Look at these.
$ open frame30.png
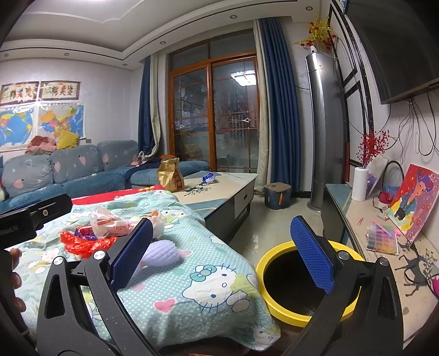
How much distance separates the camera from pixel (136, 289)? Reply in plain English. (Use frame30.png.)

Roughly 19.2 cm from the viewpoint.

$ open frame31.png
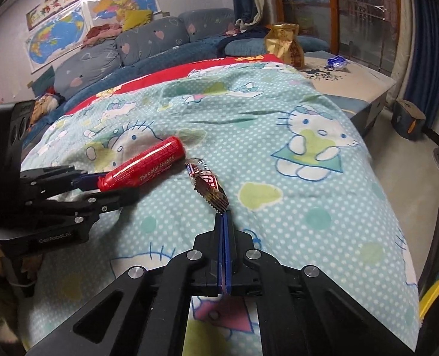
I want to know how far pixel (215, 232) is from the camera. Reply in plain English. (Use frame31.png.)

About 10.4 cm from the camera.

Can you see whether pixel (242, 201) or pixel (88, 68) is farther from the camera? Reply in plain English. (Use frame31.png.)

The farther one is pixel (88, 68).

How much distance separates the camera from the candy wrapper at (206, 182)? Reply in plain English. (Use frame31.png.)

Roughly 13.7 cm.

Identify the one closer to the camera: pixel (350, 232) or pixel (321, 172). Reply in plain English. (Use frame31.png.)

Pixel (350, 232) is nearer the lens.

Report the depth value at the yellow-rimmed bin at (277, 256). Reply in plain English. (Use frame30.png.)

37.1 cm.

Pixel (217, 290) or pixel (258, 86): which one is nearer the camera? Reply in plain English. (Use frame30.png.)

I'd say pixel (217, 290).

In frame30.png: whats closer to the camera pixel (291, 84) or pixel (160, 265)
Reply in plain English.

Closer: pixel (160, 265)

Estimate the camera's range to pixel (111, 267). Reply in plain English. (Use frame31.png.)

It's roughly 12.2 cm from the lens.

